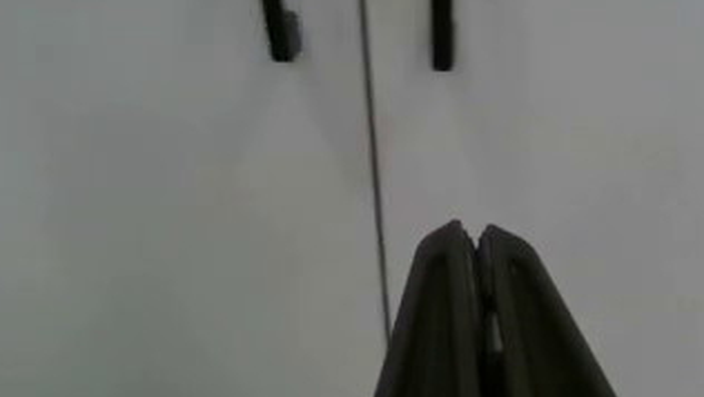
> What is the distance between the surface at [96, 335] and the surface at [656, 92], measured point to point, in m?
around 0.392 m
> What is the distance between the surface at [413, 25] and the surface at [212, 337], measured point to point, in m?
around 0.257 m
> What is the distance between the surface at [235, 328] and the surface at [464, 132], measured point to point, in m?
around 0.211 m
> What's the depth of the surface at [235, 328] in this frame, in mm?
around 489 mm
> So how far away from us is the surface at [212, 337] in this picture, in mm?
around 498 mm
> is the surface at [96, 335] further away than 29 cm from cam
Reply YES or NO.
YES
